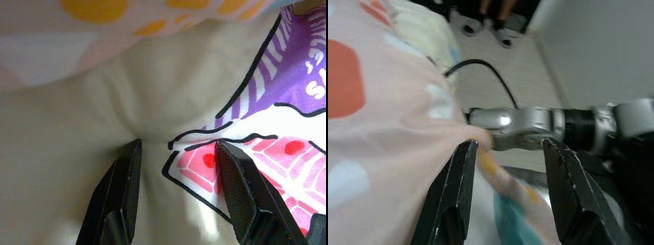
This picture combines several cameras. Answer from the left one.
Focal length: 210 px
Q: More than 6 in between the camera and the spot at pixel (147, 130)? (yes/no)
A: no
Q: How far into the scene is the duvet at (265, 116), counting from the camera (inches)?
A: It's 4.3 in away.
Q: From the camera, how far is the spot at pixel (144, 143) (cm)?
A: Approximately 10.5 cm.
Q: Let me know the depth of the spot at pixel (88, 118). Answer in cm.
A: 9.1 cm.
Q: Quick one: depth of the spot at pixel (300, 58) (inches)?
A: About 4.1 in from the camera.
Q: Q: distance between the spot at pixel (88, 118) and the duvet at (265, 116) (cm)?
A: 8.9 cm or so.
